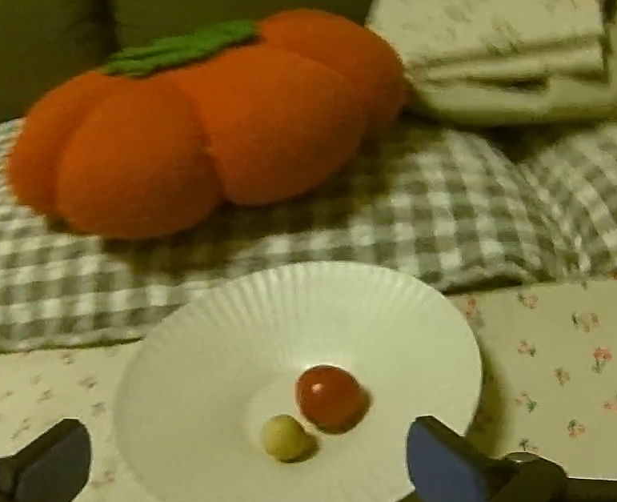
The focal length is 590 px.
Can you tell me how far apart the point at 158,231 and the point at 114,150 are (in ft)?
0.231

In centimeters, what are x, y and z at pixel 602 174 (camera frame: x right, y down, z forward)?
(24.5, -6.5, 45.3)

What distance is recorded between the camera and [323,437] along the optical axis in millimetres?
341

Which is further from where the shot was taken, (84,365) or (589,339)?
(84,365)

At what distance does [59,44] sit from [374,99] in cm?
66.3

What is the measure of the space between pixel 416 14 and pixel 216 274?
40.2cm

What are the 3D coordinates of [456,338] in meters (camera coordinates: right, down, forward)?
(0.087, 0.050, 0.341)

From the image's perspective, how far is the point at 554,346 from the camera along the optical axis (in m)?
0.361

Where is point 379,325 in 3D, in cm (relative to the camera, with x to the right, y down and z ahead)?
(4.6, 4.8, 38.4)

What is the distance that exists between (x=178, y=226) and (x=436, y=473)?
355 millimetres

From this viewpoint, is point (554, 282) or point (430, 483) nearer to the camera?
point (430, 483)

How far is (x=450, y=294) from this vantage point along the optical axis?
1.332 ft

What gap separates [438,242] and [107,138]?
256mm

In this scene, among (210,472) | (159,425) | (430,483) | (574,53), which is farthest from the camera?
(574,53)

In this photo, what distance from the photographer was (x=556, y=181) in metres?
0.508

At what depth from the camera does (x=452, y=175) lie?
0.488 m

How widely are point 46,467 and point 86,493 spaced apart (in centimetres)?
26.8

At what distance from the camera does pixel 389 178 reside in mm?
494

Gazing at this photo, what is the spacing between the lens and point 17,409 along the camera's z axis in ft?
1.315

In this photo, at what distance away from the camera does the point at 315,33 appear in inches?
19.64

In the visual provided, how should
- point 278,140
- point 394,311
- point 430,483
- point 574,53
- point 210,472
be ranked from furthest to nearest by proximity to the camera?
point 574,53 > point 278,140 > point 394,311 > point 210,472 > point 430,483

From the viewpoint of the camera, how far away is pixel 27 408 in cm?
39.8
